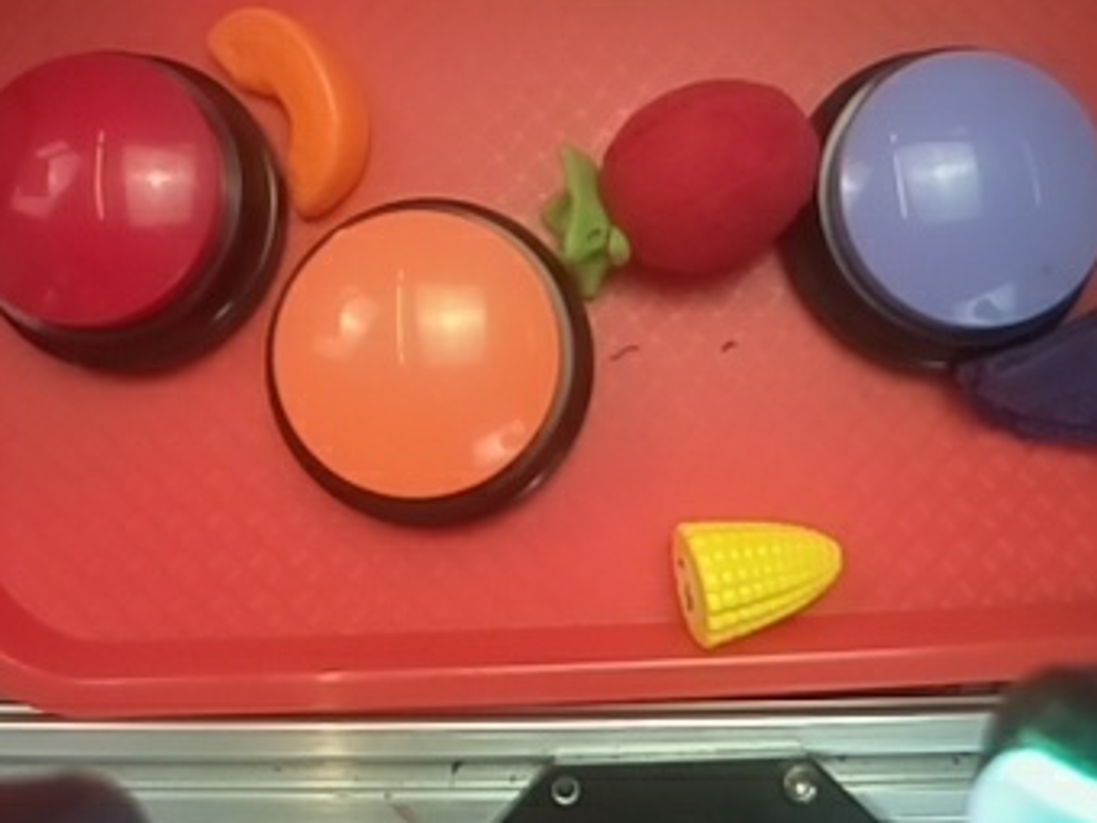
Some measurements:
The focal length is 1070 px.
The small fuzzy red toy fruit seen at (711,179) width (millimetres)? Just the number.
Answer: 53
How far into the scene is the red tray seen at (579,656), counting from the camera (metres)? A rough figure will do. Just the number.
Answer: 0.28
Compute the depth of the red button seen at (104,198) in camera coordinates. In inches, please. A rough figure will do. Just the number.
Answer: 10
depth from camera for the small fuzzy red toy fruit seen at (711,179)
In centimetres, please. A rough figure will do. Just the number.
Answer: 25
